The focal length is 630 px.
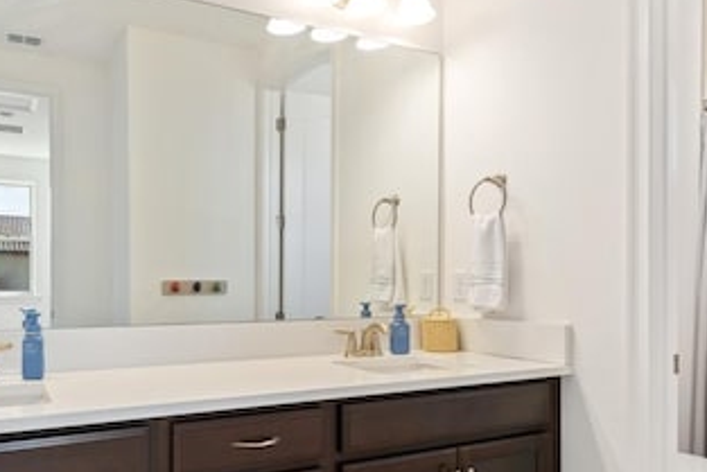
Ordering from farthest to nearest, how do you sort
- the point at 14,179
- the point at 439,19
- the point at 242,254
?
the point at 439,19
the point at 242,254
the point at 14,179

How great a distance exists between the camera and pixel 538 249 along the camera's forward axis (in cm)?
215

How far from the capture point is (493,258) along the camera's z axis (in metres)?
2.19

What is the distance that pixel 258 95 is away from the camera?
2.18 m

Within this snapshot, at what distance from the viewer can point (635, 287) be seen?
184 cm

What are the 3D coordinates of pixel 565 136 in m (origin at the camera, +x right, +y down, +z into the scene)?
(0.63, -0.29, 2.09)

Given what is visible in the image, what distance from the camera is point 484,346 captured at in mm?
2270

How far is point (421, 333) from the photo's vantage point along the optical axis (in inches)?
94.8

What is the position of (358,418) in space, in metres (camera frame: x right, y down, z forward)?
(0.01, 0.46, 1.55)

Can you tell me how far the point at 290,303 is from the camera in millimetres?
2173

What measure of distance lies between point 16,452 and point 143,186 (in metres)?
1.00

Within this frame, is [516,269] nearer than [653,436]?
No

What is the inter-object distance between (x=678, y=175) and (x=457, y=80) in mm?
935

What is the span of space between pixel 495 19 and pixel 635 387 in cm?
134

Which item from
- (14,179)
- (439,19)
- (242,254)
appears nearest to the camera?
(14,179)

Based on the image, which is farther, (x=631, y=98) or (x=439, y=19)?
(x=439, y=19)

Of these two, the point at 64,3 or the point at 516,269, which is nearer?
the point at 64,3

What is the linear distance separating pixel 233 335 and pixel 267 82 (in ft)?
2.87

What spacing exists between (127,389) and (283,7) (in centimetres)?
145

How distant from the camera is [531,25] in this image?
7.42ft

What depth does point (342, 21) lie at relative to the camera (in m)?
2.39

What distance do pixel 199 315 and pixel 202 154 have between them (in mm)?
520

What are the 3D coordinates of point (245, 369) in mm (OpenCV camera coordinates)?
(-331, 403, 1831)
